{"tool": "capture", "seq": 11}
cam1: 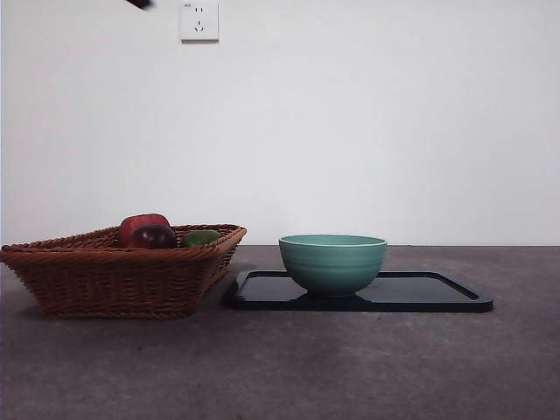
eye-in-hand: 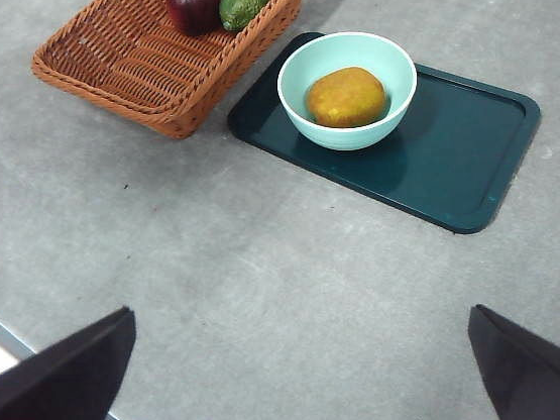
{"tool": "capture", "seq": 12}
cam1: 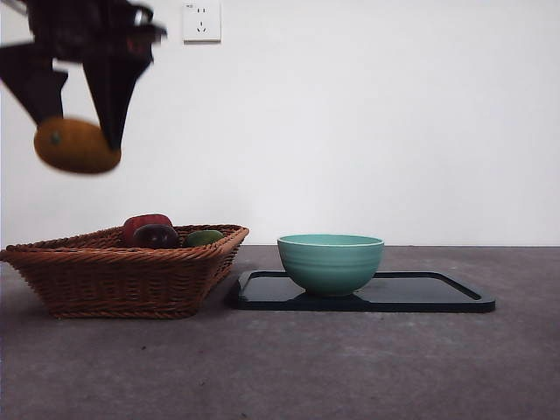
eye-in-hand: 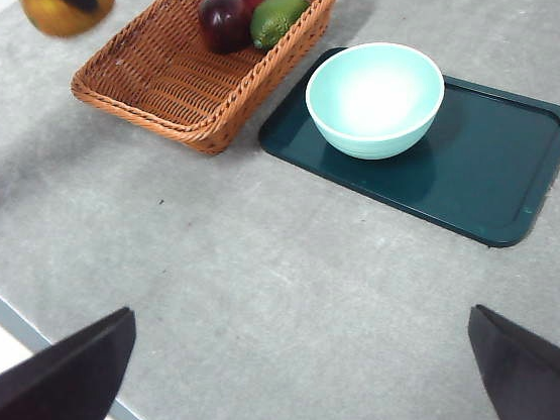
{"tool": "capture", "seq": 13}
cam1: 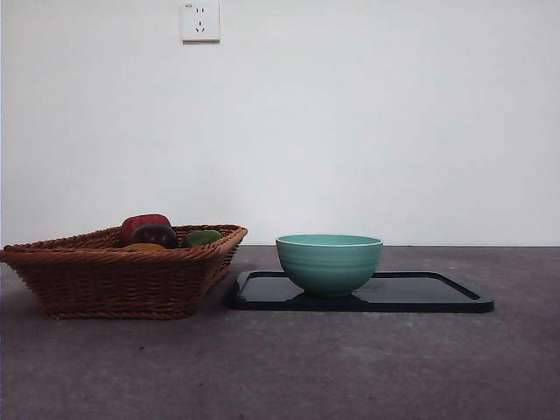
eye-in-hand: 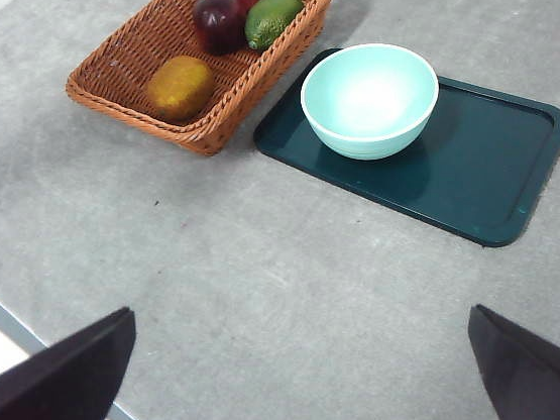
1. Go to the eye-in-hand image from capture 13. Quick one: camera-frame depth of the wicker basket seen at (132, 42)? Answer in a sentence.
The wicker basket seen at (132, 42) sits 20.4 in from the camera.
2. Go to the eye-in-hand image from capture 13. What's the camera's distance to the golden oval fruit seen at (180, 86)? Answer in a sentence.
The golden oval fruit seen at (180, 86) sits 17.9 in from the camera.
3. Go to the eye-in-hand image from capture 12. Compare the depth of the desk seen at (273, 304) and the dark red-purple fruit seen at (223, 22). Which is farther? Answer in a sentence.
Measured from the camera, the farther of the desk seen at (273, 304) and the dark red-purple fruit seen at (223, 22) is the dark red-purple fruit.
